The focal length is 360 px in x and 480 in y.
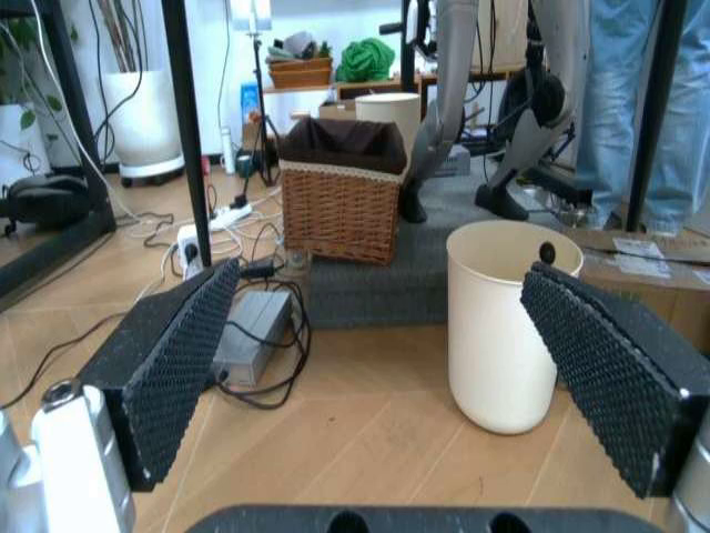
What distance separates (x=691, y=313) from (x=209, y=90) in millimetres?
2540

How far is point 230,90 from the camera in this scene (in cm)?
239.7

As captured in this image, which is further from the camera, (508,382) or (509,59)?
(509,59)

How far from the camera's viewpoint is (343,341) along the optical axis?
0.885 metres

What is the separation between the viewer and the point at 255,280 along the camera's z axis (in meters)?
1.150

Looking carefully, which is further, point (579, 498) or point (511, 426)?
point (511, 426)

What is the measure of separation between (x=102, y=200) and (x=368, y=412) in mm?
1479

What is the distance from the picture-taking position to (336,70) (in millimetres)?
2147

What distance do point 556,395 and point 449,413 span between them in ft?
0.691

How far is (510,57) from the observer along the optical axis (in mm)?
2062

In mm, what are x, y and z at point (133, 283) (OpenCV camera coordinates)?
(-721, 39, 1180)

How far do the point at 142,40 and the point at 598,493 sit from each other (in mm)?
2688

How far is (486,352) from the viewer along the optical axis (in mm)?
594

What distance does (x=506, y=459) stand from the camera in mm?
601

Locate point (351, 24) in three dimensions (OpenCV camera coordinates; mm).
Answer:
(-8, -1159, 2283)

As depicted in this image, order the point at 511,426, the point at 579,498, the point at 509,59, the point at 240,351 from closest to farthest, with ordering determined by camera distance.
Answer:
1. the point at 579,498
2. the point at 511,426
3. the point at 240,351
4. the point at 509,59

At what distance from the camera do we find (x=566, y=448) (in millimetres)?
605

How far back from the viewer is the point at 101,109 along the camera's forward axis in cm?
241.0

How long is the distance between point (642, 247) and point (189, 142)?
38.91 inches

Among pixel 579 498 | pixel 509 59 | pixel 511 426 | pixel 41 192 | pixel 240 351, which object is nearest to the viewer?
pixel 579 498

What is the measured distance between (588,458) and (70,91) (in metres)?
1.845

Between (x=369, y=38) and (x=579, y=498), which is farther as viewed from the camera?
(x=369, y=38)

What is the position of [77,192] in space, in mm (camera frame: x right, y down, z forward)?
(-1243, -255, 1611)
